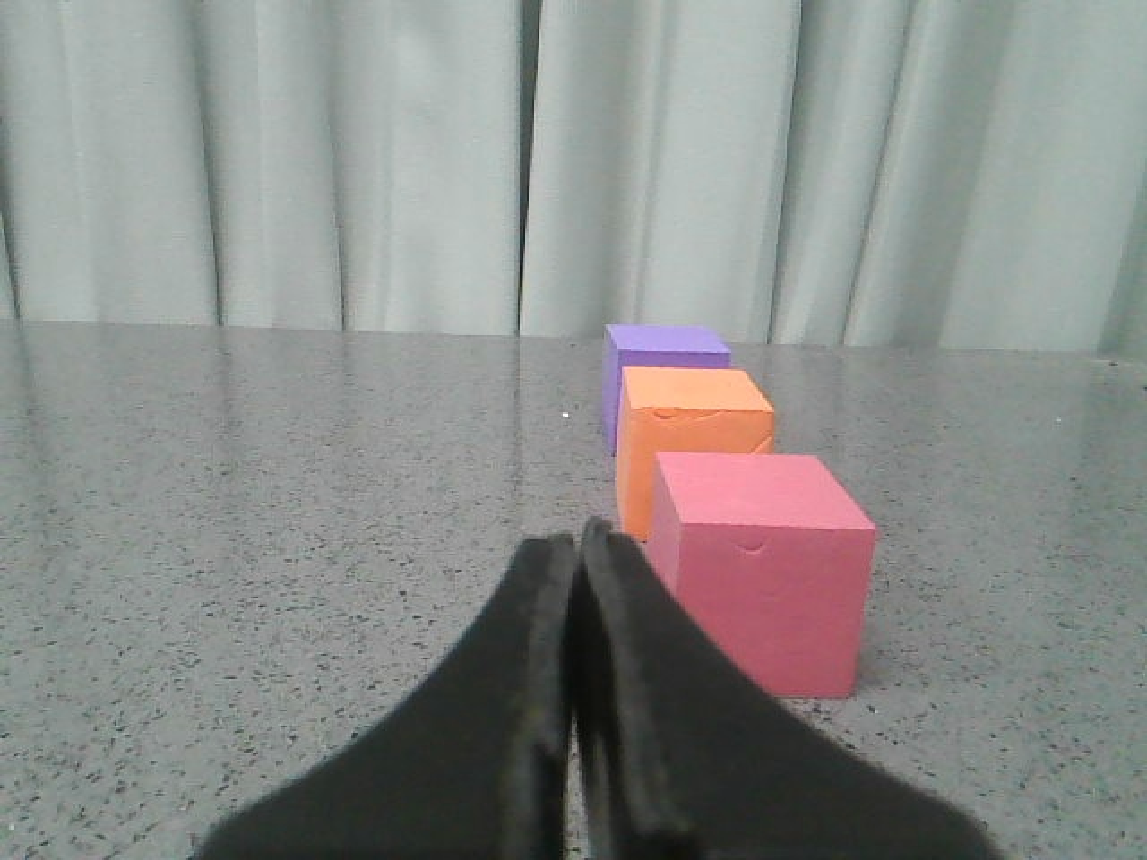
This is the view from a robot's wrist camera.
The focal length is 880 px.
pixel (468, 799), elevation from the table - 12.6cm
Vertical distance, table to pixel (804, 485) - 5.9cm
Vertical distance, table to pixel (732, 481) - 6.0cm
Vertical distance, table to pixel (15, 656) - 0.0cm
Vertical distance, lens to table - 17.2cm
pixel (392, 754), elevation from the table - 12.5cm
